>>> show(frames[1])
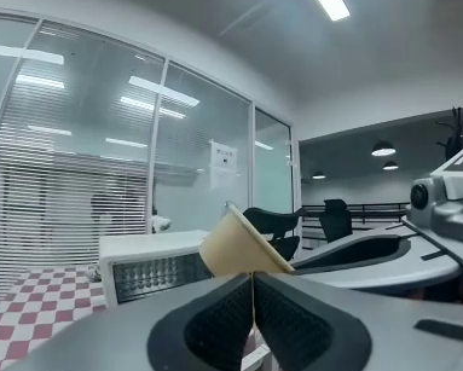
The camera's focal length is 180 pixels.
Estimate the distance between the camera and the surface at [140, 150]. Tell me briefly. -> Its depth is about 1.23 metres.
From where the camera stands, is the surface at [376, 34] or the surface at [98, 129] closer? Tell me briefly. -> It's the surface at [98, 129].
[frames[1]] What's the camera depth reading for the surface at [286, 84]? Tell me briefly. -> Close to 2.54 metres.
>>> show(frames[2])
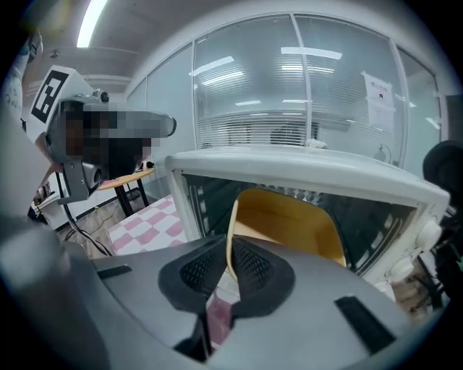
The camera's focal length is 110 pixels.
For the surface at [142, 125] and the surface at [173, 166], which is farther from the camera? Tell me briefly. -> The surface at [173, 166] is the more distant one.
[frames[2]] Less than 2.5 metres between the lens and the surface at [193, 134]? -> Yes
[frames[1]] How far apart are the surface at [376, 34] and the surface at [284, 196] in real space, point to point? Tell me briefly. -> I get 2.50 metres.
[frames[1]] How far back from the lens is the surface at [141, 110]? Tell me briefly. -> Roughly 1.23 metres.
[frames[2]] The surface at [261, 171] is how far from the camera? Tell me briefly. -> Roughly 0.10 metres.
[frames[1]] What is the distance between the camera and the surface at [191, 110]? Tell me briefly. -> Maybe 1.50 metres.
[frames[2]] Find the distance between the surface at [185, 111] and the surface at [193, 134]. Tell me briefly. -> About 0.30 metres, straight-line.
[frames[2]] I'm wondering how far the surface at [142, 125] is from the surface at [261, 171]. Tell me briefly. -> Somewhere around 0.13 metres.
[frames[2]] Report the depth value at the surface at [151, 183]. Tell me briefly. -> Approximately 1.92 metres.
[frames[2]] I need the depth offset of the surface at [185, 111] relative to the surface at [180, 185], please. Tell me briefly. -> 0.89 metres farther.
